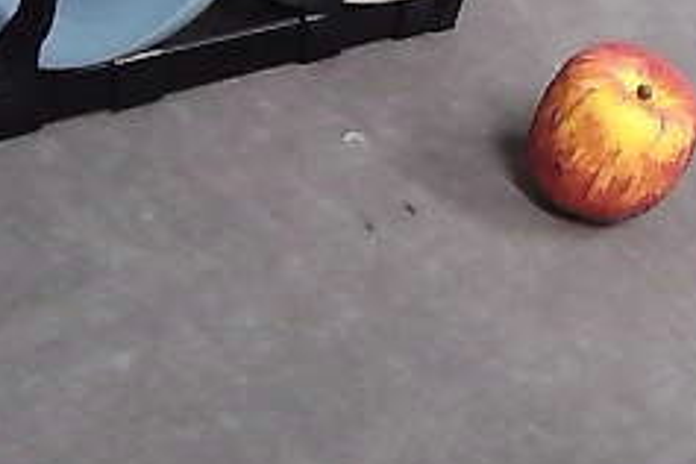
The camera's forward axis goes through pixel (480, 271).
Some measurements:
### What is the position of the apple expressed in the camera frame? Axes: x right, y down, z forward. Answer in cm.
5.7, -6.1, 55.4

